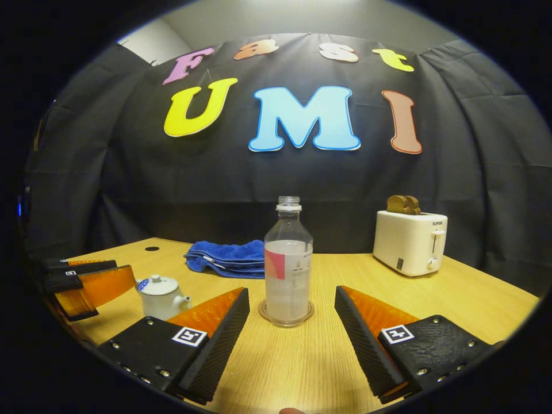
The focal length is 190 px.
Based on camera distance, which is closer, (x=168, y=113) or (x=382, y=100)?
(x=382, y=100)

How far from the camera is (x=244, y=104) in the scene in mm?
567

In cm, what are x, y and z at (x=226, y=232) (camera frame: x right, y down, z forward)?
(-16.6, 9.6, 59.9)

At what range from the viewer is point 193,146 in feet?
1.973

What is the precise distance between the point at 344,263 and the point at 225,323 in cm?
44.6

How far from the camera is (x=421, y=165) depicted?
1.543 ft

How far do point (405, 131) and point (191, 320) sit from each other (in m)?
0.737

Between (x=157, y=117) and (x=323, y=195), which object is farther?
(x=157, y=117)

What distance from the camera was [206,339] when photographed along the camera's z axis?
0.064 meters

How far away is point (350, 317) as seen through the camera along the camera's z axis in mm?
93

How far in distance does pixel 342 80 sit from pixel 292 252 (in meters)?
0.723

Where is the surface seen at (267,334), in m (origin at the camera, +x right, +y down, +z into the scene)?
(-0.016, 0.192, 0.189)

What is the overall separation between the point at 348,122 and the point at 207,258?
1.974ft

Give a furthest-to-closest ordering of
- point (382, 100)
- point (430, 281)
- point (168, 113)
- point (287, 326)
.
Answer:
point (168, 113), point (382, 100), point (430, 281), point (287, 326)

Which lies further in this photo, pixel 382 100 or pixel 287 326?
pixel 382 100

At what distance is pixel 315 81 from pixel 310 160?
1.238 feet

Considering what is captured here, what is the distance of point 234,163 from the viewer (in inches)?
22.59

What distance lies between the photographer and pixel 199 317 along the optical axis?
0.089 metres

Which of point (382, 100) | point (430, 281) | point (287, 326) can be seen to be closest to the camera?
point (287, 326)

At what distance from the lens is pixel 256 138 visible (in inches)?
21.70

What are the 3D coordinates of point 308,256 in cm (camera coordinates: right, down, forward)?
(3.6, 6.3, 20.0)

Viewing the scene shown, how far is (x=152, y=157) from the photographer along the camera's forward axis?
0.623 m

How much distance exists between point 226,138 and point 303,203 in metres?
0.357
